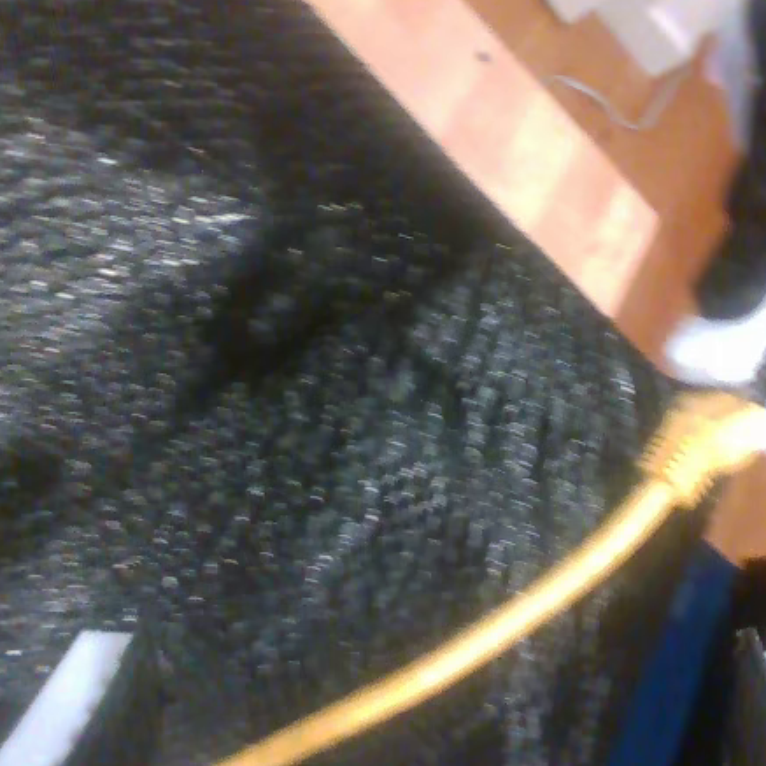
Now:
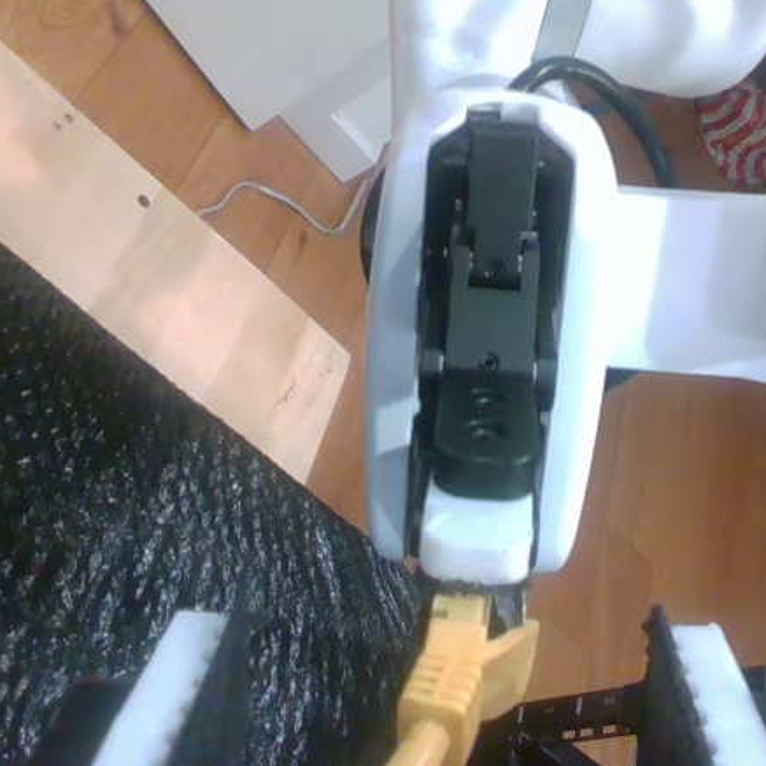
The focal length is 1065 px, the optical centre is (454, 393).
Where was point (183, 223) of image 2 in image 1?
[513, 78]
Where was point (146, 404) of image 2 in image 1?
[478, 223]
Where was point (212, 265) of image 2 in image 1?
[537, 120]
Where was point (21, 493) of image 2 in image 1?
[375, 284]
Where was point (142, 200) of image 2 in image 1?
[481, 56]
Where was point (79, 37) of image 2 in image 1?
out of view
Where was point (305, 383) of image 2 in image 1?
[611, 238]
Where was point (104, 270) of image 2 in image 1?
[443, 116]
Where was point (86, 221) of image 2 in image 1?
[431, 70]
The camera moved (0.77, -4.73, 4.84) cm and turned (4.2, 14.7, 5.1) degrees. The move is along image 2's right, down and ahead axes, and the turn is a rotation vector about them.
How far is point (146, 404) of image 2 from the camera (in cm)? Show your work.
In image 1: (478, 223)
Lens distortion: small
Corrected for the turn = (478, 223) rotated by (-4.2, -14.7, -5.1) degrees = (189, 310)
Shift in y = 310 - 404 = -94 px
Pixels from centre = 310 - 393 = -83 px
Depth = (focal length * move down - pixels from centre * move ahead) / shift = (1065 * (-4.73) - (-83) * 4.84) / (-94) = (-5037.45 - (-401.72)) / (-94) = -4635.73 / (-94) = 49.3 cm
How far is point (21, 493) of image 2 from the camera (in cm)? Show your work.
In image 1: (375, 284)
Lens distortion: small
Corrected for the turn = (375, 284) rotated by (-4.2, -14.7, -5.1) degrees = (83, 379)
Shift in y = 379 - 493 = -114 px
Pixels from centre = 379 - 393 = -14 px
Depth = (focal length * move down - pixels from centre * move ahead) / shift = (1065 * (-4.73) - (-14) * 4.84) / (-114) = (-5037.45 - (-67.76)) / (-114) = -4969.69 / (-114) = 43.6 cm
